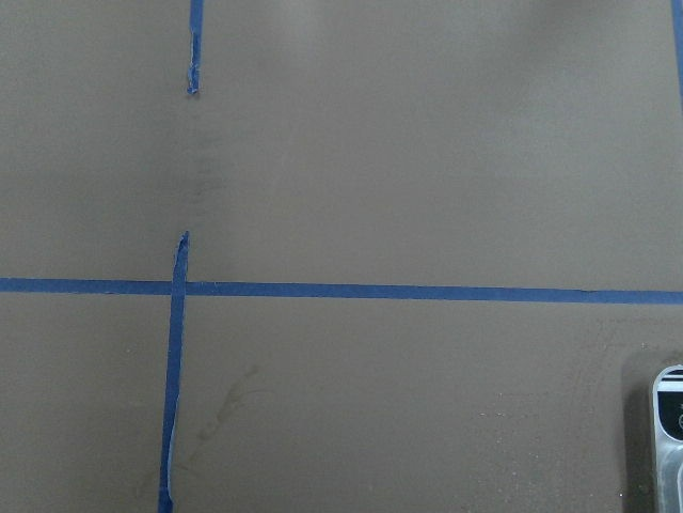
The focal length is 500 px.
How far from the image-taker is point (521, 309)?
14.67 inches

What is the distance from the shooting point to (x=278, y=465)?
34.7 cm

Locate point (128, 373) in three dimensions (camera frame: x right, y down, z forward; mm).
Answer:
(-151, 81, 351)

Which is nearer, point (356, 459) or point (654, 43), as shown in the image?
point (356, 459)

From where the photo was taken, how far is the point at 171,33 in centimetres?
39.1

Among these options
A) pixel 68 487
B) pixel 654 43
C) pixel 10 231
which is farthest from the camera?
pixel 654 43

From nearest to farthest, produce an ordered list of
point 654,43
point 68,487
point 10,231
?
point 68,487, point 10,231, point 654,43

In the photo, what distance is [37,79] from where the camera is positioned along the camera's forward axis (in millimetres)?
380

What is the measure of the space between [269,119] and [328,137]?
0.05 meters

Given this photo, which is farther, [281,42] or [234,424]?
[281,42]

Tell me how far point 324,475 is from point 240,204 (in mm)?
204

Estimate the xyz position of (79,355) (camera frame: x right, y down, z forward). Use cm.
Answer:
(-18.6, 6.8, 35.1)

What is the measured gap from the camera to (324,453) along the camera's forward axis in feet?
1.15

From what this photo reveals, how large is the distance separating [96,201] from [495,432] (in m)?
0.34

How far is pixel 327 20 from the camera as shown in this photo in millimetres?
400

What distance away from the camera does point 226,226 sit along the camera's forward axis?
0.37 meters

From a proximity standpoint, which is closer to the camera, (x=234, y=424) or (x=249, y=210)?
(x=234, y=424)

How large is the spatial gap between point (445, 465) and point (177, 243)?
0.25 meters

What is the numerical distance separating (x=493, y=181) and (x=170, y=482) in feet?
1.06

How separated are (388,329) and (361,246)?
0.214 ft

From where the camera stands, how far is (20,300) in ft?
1.16

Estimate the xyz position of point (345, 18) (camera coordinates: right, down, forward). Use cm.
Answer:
(0.3, -19.4, 40.1)

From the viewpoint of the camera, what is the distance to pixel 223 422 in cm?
34.9
